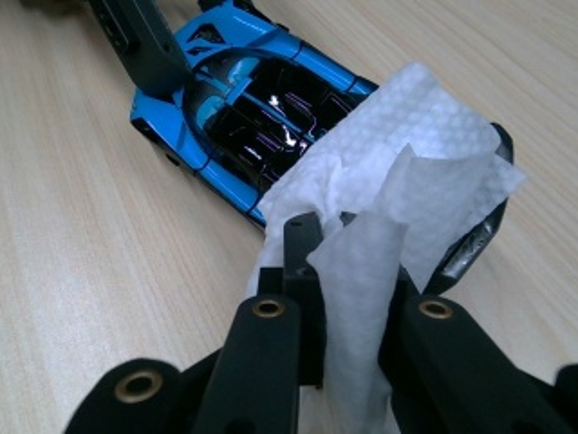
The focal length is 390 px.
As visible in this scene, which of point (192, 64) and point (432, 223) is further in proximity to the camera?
point (192, 64)

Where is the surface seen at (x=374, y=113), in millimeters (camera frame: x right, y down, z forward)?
(24, -29, 109)

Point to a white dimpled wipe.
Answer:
(385, 190)

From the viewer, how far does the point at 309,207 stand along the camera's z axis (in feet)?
0.33

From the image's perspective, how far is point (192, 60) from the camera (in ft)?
0.52

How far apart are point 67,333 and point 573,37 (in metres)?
0.31

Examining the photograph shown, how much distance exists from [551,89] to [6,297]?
268 mm

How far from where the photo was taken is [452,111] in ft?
0.34

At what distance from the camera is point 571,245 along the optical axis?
157mm

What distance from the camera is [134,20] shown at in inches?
5.50

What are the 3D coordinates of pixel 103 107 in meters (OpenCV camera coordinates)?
(-0.088, -0.052, 0.186)

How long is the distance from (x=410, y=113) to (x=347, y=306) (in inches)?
2.40

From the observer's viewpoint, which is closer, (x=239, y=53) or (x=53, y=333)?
(x=53, y=333)

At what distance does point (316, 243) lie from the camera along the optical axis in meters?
0.09

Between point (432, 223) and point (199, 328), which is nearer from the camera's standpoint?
point (432, 223)

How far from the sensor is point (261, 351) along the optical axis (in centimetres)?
5.9

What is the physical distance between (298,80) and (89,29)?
0.468 ft

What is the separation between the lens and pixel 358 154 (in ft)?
0.36
